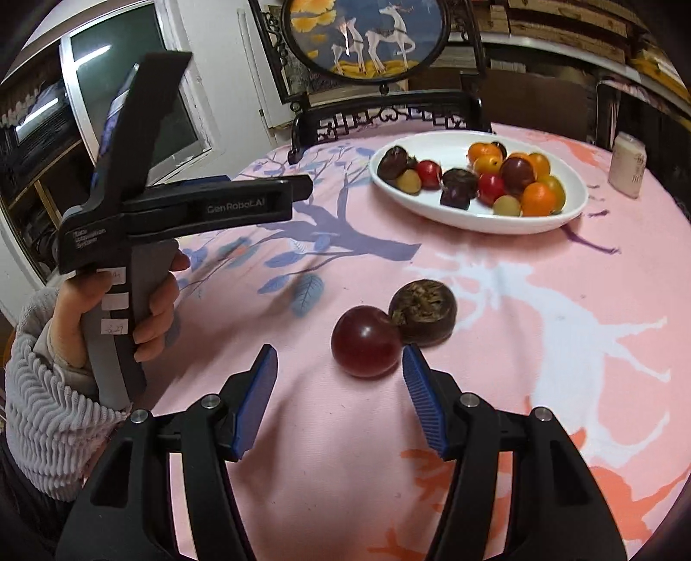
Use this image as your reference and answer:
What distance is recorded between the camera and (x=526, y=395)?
10.9cm

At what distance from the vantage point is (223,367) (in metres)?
0.167

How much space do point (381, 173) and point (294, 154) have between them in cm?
27.2

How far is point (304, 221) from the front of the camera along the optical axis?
0.283 m

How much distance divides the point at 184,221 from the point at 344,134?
1.565 ft

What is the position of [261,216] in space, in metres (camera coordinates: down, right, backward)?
(-0.030, -0.037, -0.116)

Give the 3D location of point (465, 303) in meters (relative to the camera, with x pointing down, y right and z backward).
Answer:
(0.015, 0.082, -0.164)

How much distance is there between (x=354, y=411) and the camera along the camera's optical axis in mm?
129

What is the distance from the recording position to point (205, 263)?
10.80 inches

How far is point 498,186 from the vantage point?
208mm

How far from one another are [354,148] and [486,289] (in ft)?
1.217

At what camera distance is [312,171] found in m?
0.401

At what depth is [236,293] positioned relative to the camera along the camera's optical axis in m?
0.222

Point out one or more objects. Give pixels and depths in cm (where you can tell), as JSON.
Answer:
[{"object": "red plum", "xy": [366, 341], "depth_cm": 12.7}, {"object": "white plate", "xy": [570, 203]}, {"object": "dark brown fruit", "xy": [424, 312], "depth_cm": 14.2}, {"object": "pink table", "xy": [518, 367], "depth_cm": 12.2}]

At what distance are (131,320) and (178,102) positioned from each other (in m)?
1.420

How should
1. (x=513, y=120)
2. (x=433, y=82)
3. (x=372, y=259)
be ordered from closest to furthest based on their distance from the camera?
1. (x=372, y=259)
2. (x=513, y=120)
3. (x=433, y=82)

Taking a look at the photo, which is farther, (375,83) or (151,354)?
(375,83)

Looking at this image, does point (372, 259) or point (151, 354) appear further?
point (372, 259)
